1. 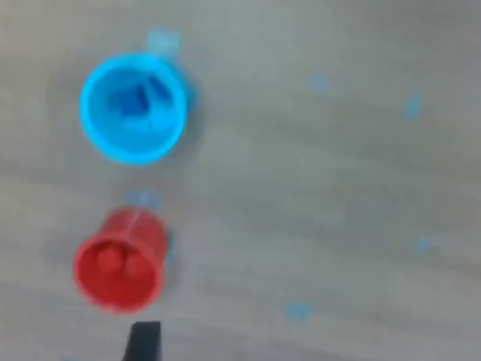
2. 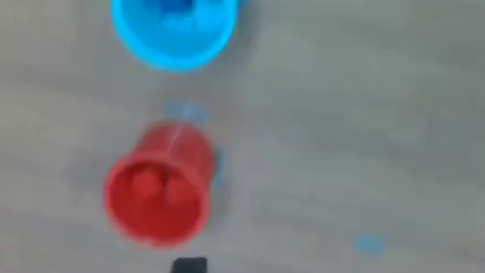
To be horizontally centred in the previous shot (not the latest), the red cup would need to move right.
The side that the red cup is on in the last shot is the left.
